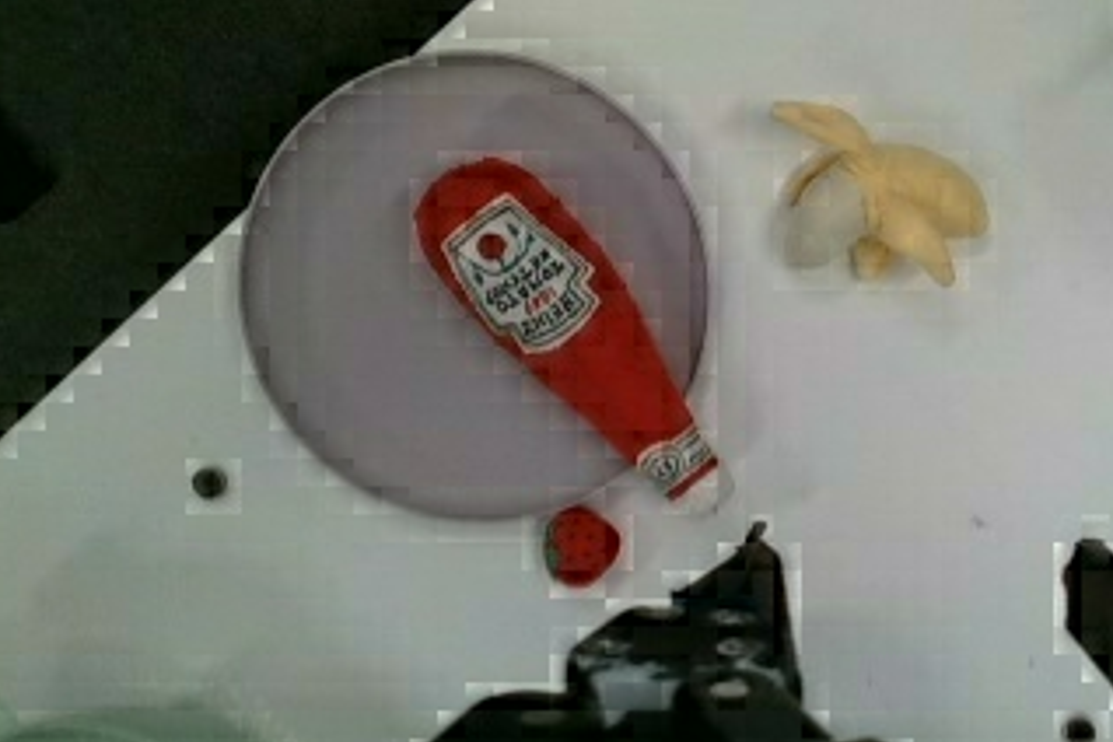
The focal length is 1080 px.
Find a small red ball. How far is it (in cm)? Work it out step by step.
Pixel: (582, 544)
Edge pixels: (551, 519), (603, 571)
Apparent size = sqrt((603 - 551)**2 + (571 - 519)**2) = 74 px
Physical size ~ 3.8 cm
Depth = focal length * physical size / apparent size = 1080 * 3.8 / 74 = 55.5 cm
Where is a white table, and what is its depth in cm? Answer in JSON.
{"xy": [939, 418], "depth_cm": 56.8}
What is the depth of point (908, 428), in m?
0.57
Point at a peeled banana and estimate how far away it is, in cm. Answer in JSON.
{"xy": [880, 208], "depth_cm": 55.2}
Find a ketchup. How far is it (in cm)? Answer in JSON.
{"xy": [558, 327], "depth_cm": 51.9}
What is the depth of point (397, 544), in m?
0.56
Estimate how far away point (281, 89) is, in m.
1.27
